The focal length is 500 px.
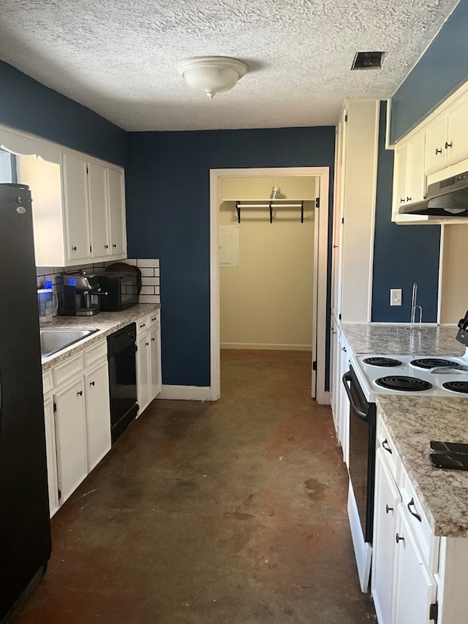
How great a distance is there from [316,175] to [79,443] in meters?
2.82

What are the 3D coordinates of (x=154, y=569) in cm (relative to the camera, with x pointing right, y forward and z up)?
(-37, 230, -118)

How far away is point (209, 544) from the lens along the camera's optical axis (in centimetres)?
249

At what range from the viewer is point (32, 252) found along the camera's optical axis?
6.69 ft

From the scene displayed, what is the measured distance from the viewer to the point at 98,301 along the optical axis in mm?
3946

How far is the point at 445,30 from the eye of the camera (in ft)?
6.70

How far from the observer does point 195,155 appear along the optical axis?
14.2ft

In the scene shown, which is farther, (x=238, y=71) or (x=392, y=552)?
(x=238, y=71)

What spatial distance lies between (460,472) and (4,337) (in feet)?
5.17

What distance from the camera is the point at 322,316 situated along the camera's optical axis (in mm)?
4364

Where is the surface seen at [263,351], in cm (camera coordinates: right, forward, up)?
(38, 633, -50)

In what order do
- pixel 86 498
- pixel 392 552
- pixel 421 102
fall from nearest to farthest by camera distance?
pixel 392 552
pixel 421 102
pixel 86 498

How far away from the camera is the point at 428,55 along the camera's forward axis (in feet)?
7.54

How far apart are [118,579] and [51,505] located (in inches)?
22.1

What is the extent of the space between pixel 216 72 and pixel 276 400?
2.93 meters

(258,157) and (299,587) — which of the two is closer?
(299,587)

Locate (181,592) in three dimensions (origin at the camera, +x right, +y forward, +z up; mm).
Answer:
(-228, 2156, -1207)

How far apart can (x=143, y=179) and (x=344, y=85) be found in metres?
2.05

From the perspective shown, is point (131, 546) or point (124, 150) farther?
point (124, 150)

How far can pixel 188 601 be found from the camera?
211cm

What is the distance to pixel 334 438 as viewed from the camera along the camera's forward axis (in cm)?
372

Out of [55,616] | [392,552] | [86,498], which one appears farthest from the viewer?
[86,498]

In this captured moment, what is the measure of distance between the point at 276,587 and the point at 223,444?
1509 mm
